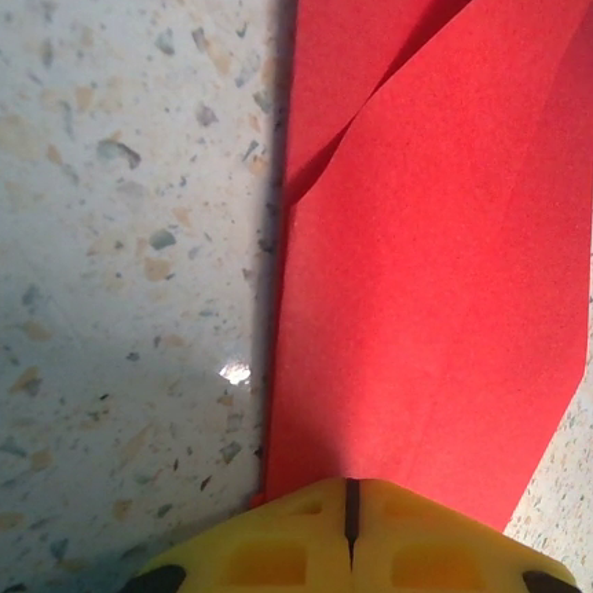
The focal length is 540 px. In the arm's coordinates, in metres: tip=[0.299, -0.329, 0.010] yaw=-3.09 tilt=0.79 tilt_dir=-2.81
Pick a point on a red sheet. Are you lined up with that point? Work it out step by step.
Red sheet: at (432, 346)
Where the gripper would land if it went straight down: (340, 500)
Offset right in the picture ≈ 0.023 m
Offset up in the picture ≈ 0.024 m
Picture right, in the arm's axes = (cos(yaw), sin(yaw)) = (cos(-3.09), sin(-3.09)) = (-0.999, -0.052)
Picture up, in the arm's axes = (-sin(yaw), cos(yaw)) = (0.052, -0.999)
Move = offset right × picture right + offset up × picture up = 0.023 × (-0.999, -0.052) + 0.024 × (0.052, -0.999) = (-0.022, -0.025) m
Target = tip + move = (0.299, -0.329) + (-0.022, -0.025) = (0.277, -0.354) m
Distance to move = √((-0.022)² + (-0.025)²) = 0.033 m
Lined up (within 0.02 m)? 0.033 ≥ 0.02, so no
